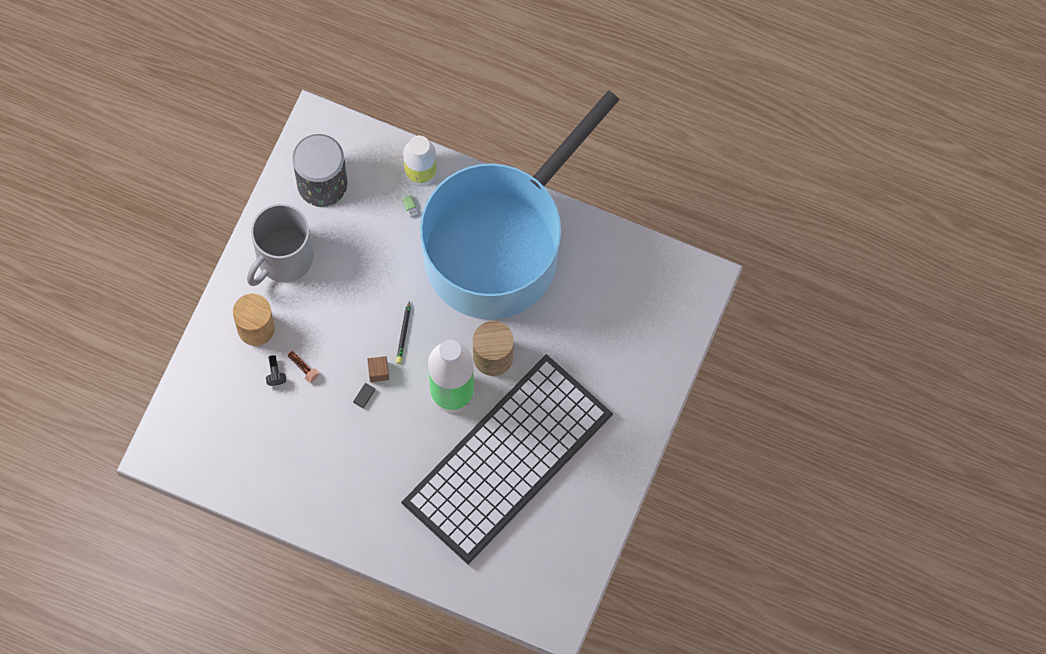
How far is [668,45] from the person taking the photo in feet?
16.832

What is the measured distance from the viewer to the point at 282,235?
4.154 metres

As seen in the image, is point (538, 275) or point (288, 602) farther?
point (288, 602)

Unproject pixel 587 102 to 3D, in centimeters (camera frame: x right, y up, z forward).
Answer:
(11.6, 40.1, 509.4)

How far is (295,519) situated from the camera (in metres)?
4.026

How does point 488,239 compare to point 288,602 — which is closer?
point 488,239

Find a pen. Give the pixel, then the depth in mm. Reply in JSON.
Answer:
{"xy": [403, 333], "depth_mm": 4105}

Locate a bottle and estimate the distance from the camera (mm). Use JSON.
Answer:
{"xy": [451, 376], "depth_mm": 3933}

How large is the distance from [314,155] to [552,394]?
48.3 cm

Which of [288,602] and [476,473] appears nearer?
[476,473]

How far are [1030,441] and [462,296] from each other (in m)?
1.316

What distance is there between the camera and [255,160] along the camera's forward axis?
5.054 meters

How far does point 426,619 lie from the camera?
480.0 cm

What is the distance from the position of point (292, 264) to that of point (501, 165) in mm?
330

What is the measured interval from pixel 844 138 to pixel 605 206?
44.7 centimetres

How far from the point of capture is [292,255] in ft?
13.250

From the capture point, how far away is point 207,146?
16.605 feet

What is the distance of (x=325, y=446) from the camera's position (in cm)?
406.0

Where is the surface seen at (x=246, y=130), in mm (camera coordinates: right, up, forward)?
(-492, 350, 5072)
